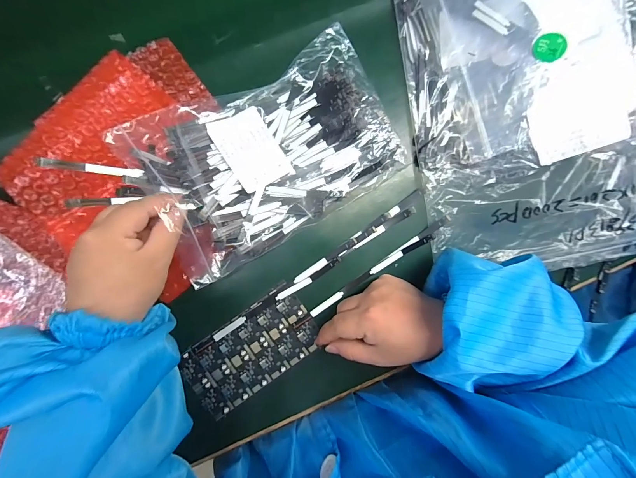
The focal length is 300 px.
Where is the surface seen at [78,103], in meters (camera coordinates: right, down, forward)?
(-0.194, -0.110, 0.240)

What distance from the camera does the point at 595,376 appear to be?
194 mm

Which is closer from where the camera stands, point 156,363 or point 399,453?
point 156,363

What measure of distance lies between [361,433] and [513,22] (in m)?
0.373

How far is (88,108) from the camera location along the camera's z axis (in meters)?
0.241

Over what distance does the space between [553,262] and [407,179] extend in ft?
0.542

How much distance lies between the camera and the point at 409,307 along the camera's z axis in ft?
0.818

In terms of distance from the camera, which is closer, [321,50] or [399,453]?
[399,453]

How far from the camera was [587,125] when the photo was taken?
9.86 inches

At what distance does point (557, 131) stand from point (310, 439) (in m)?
0.347

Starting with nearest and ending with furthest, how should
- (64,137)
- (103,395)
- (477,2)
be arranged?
(103,395), (64,137), (477,2)

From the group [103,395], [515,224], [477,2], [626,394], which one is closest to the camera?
[103,395]

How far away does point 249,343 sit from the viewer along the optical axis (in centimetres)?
29.2

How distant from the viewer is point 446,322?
0.702 ft

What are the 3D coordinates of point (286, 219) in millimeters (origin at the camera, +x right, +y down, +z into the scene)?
(-30, -18, 278)

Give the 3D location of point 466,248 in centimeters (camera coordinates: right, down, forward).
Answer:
(15.3, 0.9, 30.4)

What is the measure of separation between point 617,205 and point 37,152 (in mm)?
535

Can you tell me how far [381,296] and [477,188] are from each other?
0.524ft

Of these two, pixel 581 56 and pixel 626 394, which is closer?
pixel 626 394

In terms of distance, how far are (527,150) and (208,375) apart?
365 millimetres

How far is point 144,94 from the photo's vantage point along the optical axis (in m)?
0.249

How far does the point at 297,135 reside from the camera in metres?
0.287

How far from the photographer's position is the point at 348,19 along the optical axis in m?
0.290
